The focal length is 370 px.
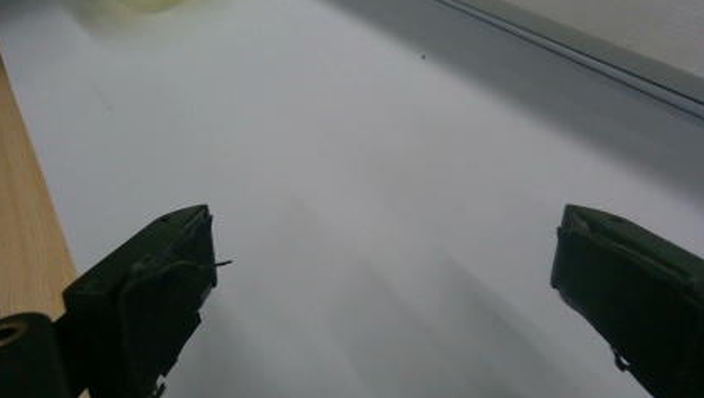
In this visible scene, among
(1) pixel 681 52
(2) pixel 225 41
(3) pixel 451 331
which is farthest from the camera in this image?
(2) pixel 225 41

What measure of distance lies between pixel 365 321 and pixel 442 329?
2.7cm

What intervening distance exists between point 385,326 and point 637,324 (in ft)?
0.248

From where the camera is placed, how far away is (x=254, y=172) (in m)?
0.171

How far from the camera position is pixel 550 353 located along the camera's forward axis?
11.8 cm

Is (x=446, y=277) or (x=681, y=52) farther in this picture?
(x=681, y=52)

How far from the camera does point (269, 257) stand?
0.482ft

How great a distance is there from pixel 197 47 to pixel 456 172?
0.596 feet

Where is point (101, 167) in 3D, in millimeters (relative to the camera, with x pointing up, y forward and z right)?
(16, 185, -128)

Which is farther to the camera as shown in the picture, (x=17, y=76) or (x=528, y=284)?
(x=17, y=76)

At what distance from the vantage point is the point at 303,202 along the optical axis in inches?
6.27

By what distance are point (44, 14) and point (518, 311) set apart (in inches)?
14.91

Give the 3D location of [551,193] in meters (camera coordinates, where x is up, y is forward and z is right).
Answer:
(0.002, 0.147, 0.081)

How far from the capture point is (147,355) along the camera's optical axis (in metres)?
0.062

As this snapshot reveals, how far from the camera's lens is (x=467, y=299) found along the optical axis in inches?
5.09

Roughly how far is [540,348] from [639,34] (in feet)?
0.500

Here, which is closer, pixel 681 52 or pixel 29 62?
pixel 681 52

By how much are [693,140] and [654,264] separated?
130mm

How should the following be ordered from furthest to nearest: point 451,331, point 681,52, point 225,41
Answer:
point 225,41 → point 681,52 → point 451,331

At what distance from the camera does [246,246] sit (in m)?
0.151

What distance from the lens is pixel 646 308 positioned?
0.219 ft

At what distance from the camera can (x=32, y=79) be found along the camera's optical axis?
0.764ft

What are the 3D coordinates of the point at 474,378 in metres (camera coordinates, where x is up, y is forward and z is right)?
(-0.057, 0.116, 0.039)
